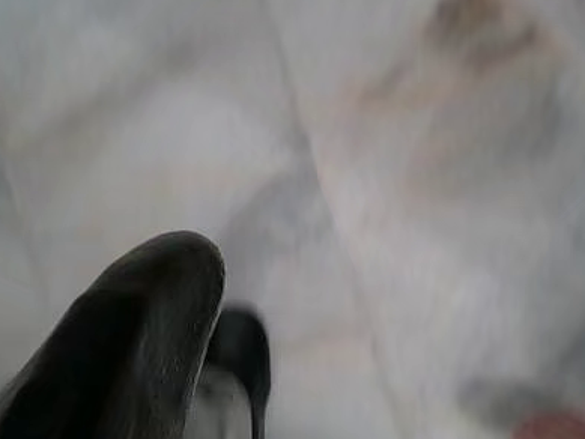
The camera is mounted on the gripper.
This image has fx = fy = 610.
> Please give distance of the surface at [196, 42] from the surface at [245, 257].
A string stretched from the surface at [196, 42] to the surface at [245, 257] would measure 9.3 in.
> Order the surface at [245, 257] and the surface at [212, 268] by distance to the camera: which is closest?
Between the surface at [245, 257] and the surface at [212, 268], the one closer to the camera is the surface at [212, 268].
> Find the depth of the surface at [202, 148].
From the lens, the surface at [202, 148] is about 25.6 in away.
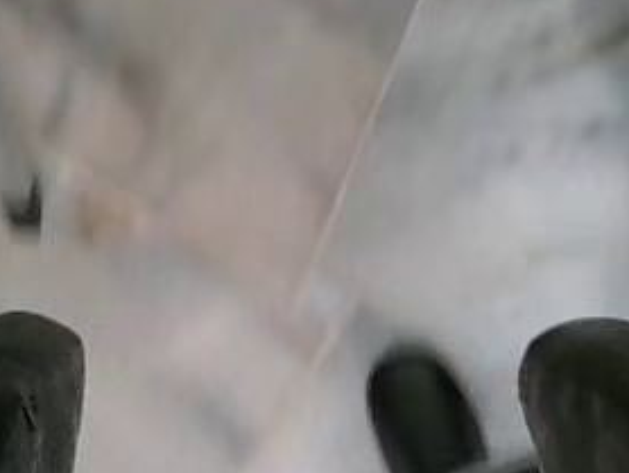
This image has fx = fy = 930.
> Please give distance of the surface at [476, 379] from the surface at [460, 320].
A string stretched from the surface at [476, 379] to the surface at [460, 320] would measure 1.7 in.
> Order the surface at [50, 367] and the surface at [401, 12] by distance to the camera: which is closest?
Between the surface at [50, 367] and the surface at [401, 12], the one closer to the camera is the surface at [50, 367].
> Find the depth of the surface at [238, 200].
From the lens, the surface at [238, 200] is about 25.6 in away.
